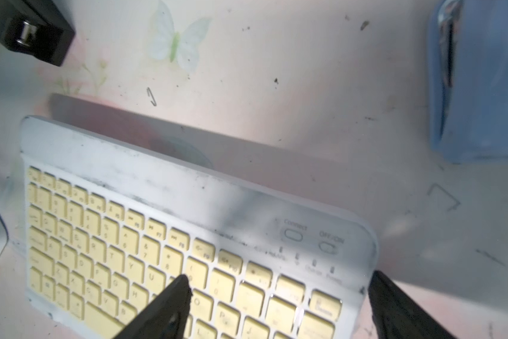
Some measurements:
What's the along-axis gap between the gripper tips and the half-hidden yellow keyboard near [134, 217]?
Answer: Estimated 3.5 centimetres.
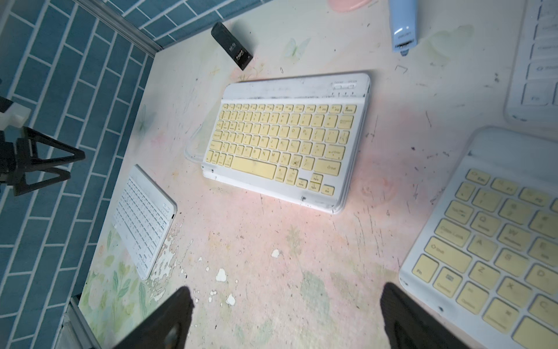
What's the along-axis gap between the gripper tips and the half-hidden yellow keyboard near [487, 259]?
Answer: Estimated 5.0 centimetres.
